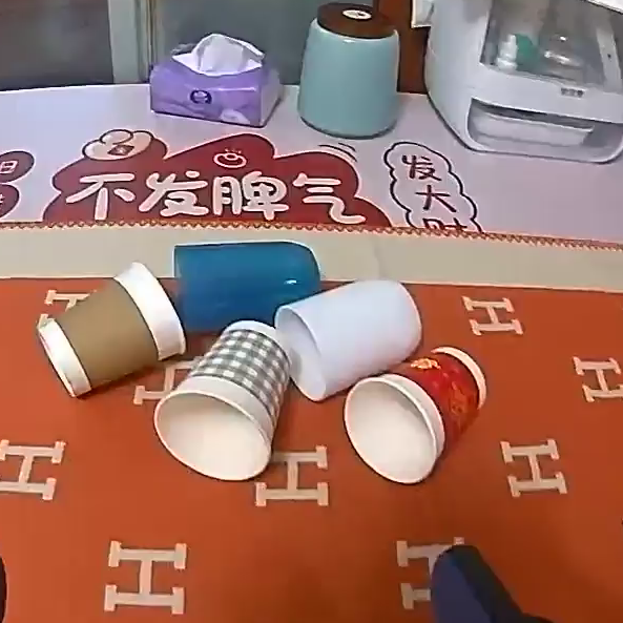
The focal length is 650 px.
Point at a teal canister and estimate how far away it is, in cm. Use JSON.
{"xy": [351, 62], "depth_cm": 63.4}
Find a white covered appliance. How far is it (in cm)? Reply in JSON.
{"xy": [549, 9], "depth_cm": 57.6}
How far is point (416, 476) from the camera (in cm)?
39.5
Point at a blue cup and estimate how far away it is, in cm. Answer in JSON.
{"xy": [223, 285], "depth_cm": 45.6}
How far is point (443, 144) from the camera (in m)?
0.710
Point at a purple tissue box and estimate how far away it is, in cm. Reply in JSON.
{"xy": [240, 100], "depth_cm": 69.4}
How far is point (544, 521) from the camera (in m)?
0.394
